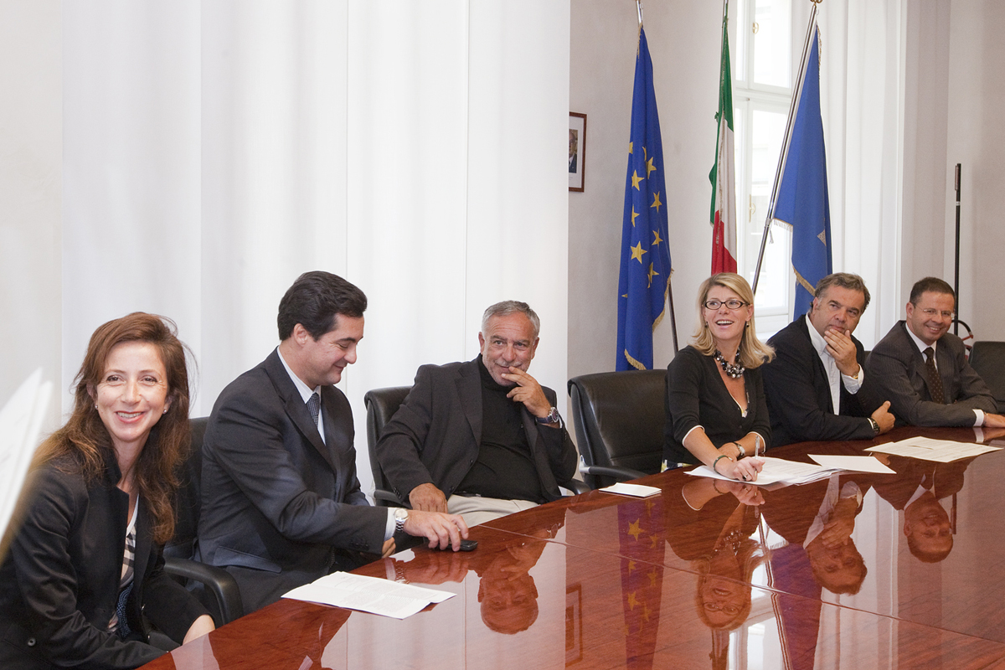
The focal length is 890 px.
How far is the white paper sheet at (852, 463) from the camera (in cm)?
297.1
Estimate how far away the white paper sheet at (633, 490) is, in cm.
257.0
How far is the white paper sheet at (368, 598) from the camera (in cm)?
165.6
